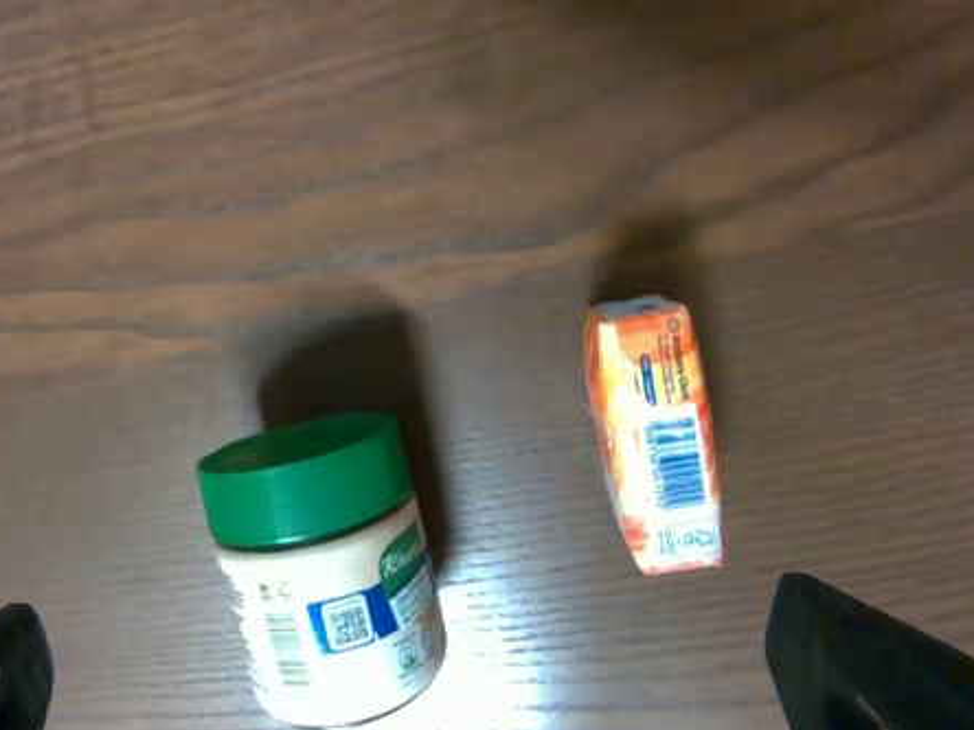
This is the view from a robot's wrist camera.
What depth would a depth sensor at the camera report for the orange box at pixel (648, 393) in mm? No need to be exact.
191 millimetres.
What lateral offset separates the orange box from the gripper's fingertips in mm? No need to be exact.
69 millimetres to the right.
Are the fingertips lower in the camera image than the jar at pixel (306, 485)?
Yes.
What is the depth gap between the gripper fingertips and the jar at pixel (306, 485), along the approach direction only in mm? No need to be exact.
99 millimetres.
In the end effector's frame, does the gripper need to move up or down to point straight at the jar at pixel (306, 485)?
Down.
